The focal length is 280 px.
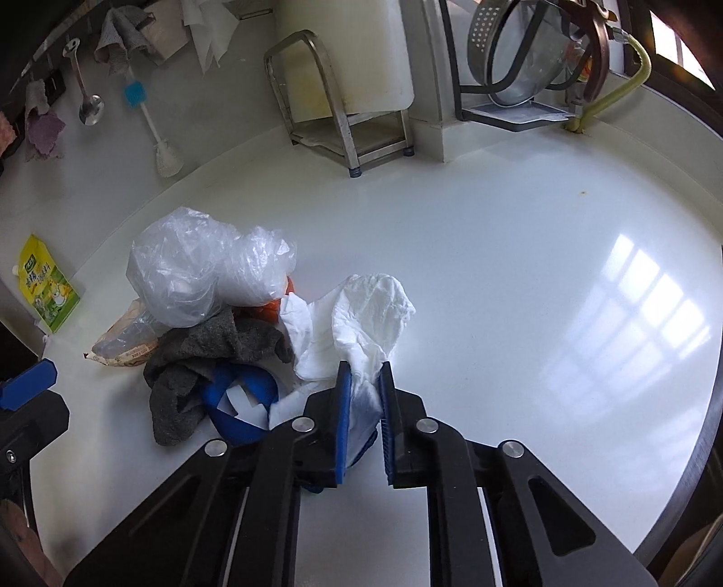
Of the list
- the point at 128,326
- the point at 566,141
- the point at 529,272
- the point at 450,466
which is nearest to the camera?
the point at 450,466

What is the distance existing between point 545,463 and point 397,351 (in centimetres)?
9.3

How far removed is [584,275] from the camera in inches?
5.50

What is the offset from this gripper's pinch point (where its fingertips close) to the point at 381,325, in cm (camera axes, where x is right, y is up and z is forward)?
(0.7, 2.8, 0.0)

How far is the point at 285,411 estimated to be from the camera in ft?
0.393

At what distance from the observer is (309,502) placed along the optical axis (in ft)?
0.335

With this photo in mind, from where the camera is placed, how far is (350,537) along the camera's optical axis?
89 mm

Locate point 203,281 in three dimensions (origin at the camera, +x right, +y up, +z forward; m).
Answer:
(-0.066, 0.011, 0.102)

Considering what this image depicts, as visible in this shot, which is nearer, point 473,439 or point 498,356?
point 473,439

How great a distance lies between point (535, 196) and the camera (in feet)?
0.639

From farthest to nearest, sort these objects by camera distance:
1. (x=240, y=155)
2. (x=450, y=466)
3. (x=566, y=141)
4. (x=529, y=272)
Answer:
(x=240, y=155)
(x=566, y=141)
(x=529, y=272)
(x=450, y=466)

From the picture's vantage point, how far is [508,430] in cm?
10.4

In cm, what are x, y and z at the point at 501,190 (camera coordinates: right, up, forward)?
(12.1, 10.3, 20.6)

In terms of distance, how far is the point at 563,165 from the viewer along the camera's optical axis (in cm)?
22.3

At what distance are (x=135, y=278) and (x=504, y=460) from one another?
0.149m

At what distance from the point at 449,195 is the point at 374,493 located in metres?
0.219

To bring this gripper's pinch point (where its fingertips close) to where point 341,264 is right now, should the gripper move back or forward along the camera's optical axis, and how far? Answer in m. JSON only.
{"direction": "forward", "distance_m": 0.057}

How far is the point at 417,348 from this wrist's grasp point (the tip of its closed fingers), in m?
0.033

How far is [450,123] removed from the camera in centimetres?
22.5

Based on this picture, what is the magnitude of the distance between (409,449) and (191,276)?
0.335ft

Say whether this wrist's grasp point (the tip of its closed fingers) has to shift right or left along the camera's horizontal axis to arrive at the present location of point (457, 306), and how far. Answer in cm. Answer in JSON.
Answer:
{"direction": "right", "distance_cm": 5.2}

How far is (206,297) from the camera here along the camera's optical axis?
0.353 feet

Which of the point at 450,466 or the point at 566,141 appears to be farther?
the point at 566,141

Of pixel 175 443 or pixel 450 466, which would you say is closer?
pixel 450 466

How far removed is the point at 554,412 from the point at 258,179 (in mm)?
390

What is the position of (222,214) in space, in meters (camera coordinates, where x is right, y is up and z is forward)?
(-0.167, 0.112, 0.286)
